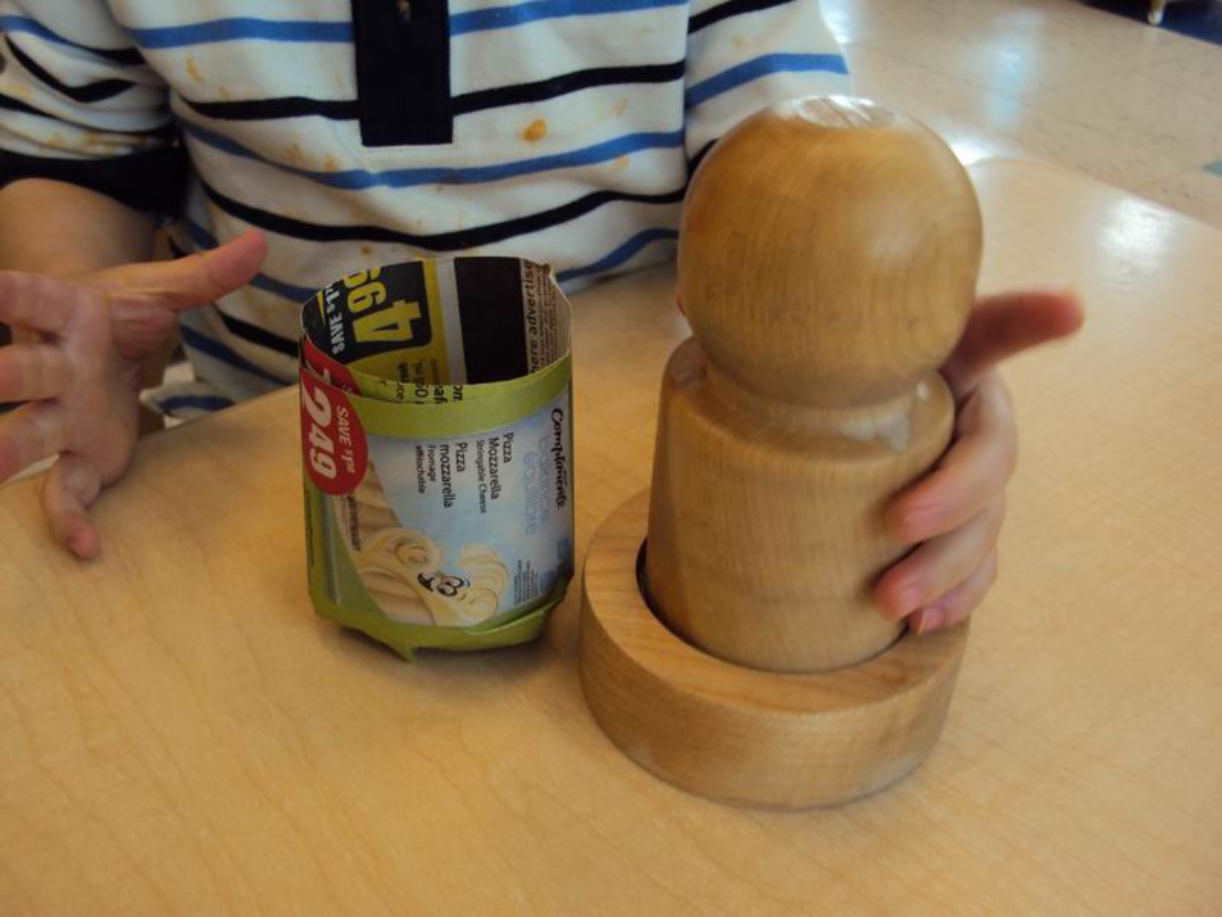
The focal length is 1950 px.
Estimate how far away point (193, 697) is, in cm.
41.4
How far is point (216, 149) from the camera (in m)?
0.584
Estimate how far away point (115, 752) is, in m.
0.401
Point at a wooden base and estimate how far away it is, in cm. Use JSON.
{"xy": [752, 705], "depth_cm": 38.3}
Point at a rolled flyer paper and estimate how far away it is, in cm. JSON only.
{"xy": [439, 451], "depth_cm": 39.1}
